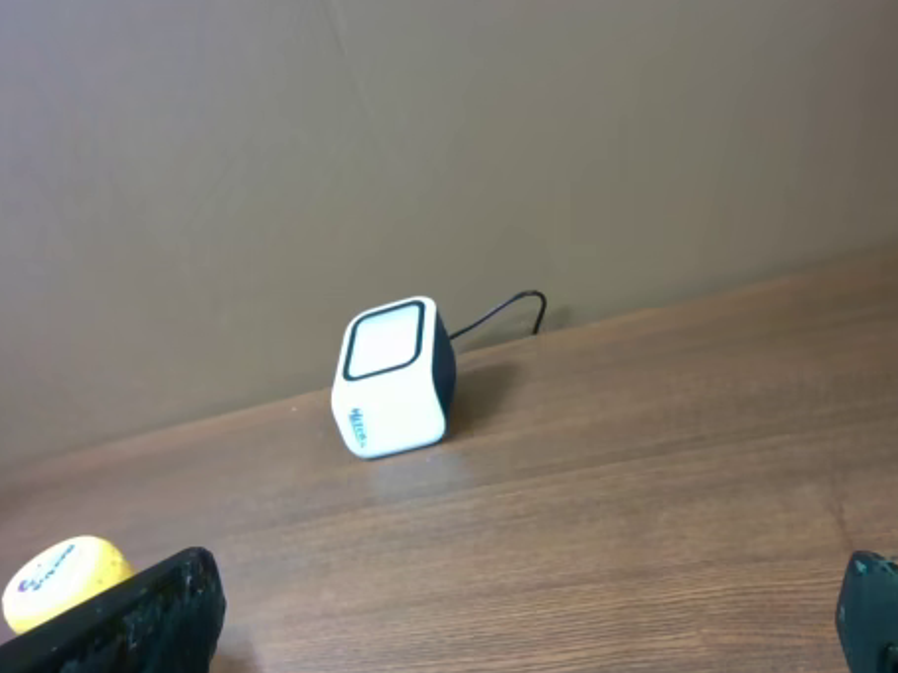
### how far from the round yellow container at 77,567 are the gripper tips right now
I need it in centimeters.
roughly 35.2cm

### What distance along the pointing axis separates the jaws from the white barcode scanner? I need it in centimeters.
roughly 38.4cm

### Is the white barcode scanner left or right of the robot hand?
left

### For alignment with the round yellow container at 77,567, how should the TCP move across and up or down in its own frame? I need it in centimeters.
left by 24.3cm; down by 17.7cm

